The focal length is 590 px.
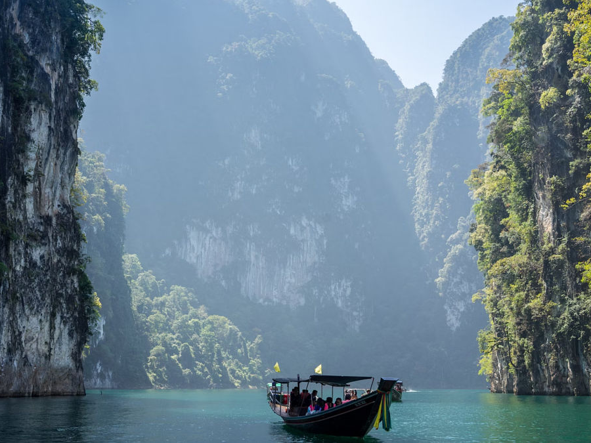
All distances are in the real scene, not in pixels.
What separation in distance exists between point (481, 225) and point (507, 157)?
31.9 ft

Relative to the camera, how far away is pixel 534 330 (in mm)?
49978

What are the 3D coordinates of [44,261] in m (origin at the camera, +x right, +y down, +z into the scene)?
(-19.41, 3.10, 44.44)

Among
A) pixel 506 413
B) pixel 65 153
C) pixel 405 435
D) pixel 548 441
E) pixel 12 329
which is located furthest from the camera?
pixel 65 153

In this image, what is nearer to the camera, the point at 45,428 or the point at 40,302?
the point at 45,428

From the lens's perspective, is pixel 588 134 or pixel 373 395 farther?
pixel 588 134

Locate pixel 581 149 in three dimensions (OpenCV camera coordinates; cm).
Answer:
(2070, -524, 4334)

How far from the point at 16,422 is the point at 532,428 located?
20835 mm

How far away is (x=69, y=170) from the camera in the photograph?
168 feet

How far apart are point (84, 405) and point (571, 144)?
39.6 m

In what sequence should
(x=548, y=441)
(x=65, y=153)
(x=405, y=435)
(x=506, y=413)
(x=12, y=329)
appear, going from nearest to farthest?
(x=548, y=441), (x=405, y=435), (x=506, y=413), (x=12, y=329), (x=65, y=153)

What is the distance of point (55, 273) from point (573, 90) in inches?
1659

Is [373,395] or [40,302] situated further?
[40,302]

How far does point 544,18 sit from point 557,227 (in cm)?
1786

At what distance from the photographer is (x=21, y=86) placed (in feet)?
135

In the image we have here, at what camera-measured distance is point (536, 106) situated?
167ft

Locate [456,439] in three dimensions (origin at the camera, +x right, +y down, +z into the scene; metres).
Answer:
(6.15, 8.34, 22.65)

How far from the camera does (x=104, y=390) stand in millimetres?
74717

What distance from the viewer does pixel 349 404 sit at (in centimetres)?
2179

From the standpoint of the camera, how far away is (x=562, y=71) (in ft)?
155

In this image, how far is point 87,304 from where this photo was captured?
51.5m

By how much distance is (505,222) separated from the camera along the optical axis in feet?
189

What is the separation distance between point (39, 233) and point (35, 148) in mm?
6465
